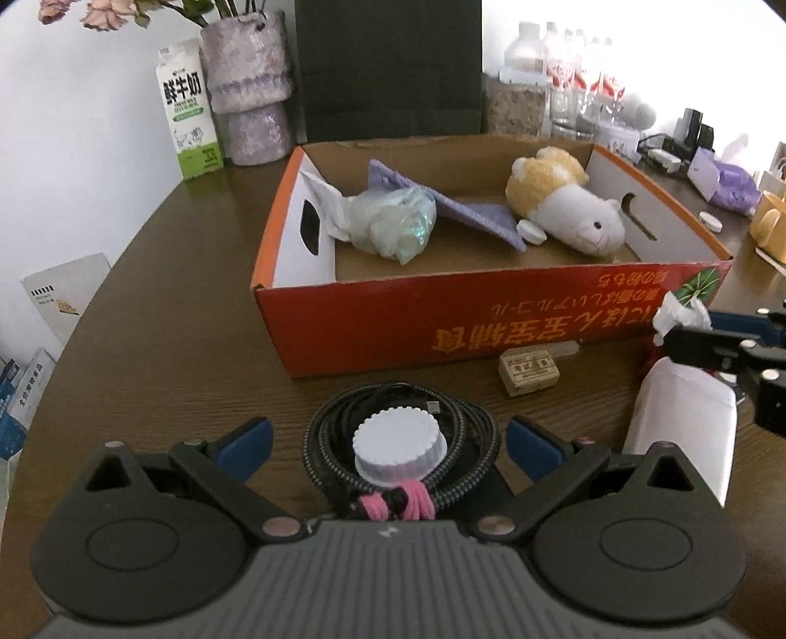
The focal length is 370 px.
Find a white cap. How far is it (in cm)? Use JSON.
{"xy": [399, 442], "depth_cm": 14.7}
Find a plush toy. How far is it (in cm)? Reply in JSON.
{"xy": [564, 206], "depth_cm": 27.7}
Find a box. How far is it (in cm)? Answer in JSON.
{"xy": [442, 325], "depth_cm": 19.3}
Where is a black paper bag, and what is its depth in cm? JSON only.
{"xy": [387, 68], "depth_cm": 41.2}
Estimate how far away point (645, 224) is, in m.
0.281
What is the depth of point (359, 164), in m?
0.343
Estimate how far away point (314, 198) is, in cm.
30.2
